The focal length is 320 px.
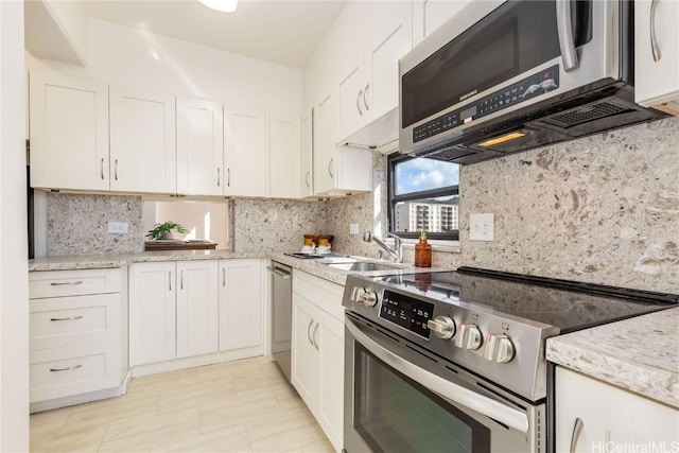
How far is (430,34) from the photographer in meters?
1.23

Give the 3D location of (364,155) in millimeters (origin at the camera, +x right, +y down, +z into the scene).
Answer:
(185, -528, 2385)

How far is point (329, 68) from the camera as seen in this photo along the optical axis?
2426mm

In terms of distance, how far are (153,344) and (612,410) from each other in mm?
2710

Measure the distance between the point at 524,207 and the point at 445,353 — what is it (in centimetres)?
82

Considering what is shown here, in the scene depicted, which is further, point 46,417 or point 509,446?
point 46,417

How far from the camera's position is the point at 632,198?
3.26ft

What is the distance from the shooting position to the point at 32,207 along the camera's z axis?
7.52ft

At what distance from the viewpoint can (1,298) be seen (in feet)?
3.33

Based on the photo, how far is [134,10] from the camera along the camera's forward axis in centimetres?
233

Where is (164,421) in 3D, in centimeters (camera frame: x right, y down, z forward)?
(-101, 113, 185)

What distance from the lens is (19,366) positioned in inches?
45.4

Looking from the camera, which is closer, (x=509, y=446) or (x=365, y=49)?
(x=509, y=446)

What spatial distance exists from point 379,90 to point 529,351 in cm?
143

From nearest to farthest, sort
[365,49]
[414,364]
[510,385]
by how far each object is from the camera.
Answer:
1. [510,385]
2. [414,364]
3. [365,49]

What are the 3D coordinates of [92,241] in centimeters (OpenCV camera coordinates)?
(-197, 12, 257)

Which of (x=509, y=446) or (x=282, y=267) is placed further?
(x=282, y=267)

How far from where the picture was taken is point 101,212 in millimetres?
2604

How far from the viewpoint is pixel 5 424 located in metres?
1.06

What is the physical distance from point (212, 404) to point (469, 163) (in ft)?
6.81

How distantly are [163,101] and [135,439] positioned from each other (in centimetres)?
228

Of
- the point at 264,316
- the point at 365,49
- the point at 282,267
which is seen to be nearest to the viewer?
the point at 365,49

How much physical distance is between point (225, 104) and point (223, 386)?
7.28 ft
